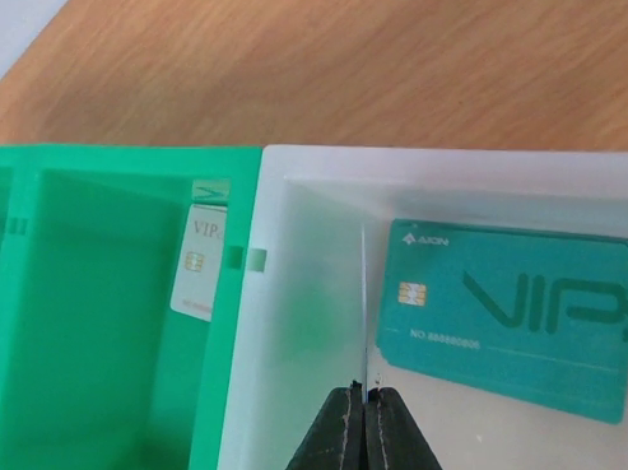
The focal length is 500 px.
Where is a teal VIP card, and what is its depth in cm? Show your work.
Location: (519, 313)
Endpoints: (498, 392), (519, 230)
Apparent size = √((519 - 498)² + (392 - 230)²) = 163 px
True size ≈ 5.9 cm
Depth = focal length × true size / apparent size = 500 × 5.9 / 163 = 18.1 cm
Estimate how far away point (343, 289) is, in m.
0.18
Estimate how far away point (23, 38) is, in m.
0.36
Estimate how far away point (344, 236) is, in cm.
17.8
